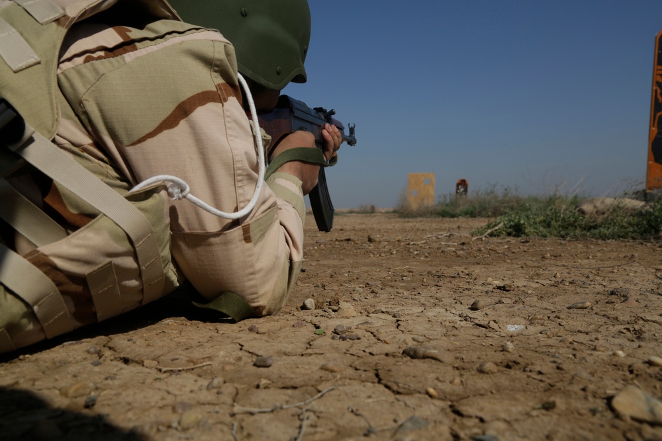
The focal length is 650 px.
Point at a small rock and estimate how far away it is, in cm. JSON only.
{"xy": [428, 354], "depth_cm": 69.7}
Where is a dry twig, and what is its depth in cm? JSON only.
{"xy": [277, 406], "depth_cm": 59.9}
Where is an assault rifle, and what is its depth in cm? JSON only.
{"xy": [314, 124], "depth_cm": 133.5}
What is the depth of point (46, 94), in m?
0.643
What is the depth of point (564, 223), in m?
1.838
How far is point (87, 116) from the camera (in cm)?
67.7
